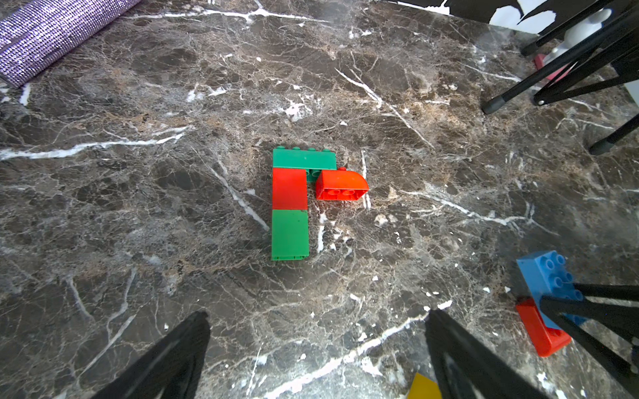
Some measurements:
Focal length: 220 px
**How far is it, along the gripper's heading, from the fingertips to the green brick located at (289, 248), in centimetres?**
The green brick located at (289, 248): 8.6 centimetres.

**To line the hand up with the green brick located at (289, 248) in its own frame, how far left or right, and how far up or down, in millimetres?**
The gripper should go 20 millimetres to the left and 36 millimetres down.

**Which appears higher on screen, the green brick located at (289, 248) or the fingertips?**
The green brick located at (289, 248) is higher in the camera image.

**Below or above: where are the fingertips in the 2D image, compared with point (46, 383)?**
The fingertips appear above point (46, 383) in the 2D image.

